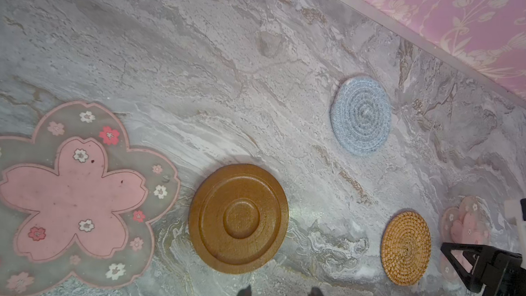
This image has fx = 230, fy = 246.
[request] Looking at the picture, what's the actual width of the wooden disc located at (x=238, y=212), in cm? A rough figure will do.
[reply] It measures about 11 centimetres.
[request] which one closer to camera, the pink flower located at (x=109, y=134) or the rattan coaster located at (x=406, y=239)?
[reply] The pink flower is nearer.
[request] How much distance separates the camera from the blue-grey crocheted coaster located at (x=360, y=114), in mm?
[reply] It's about 323 millimetres away.
